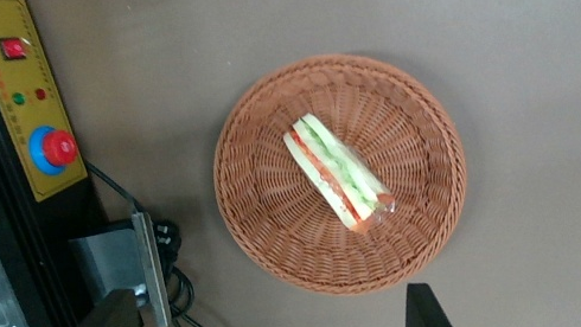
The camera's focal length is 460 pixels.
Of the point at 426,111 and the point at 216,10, the point at 216,10 is lower.
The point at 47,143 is 7.8 centimetres above the table.
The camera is 55.9 centimetres above the table.
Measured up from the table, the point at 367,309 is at 0.0 centimetres.
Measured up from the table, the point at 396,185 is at 1.6 centimetres.
